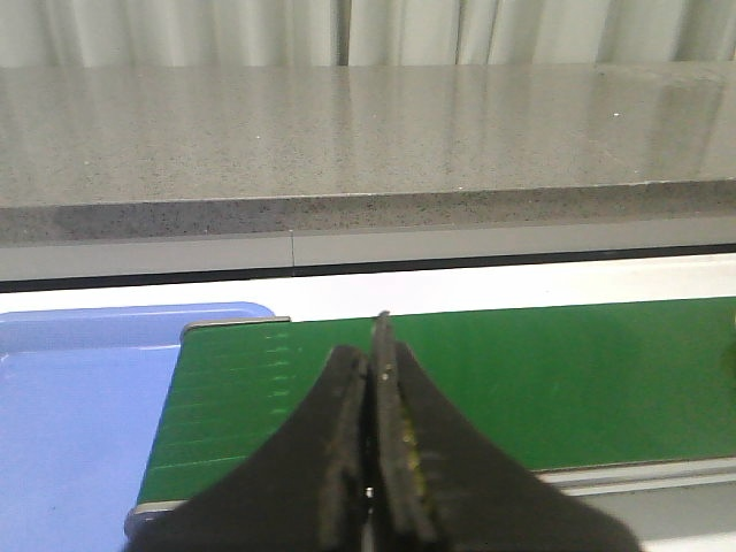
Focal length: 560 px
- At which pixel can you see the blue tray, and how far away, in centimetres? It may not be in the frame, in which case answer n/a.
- (68, 401), 43.9 cm
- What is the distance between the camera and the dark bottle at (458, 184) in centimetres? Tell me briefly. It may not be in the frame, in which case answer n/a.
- n/a
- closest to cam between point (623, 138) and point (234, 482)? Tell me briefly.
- Point (234, 482) sits closer.
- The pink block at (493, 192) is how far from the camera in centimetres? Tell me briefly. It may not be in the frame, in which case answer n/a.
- n/a
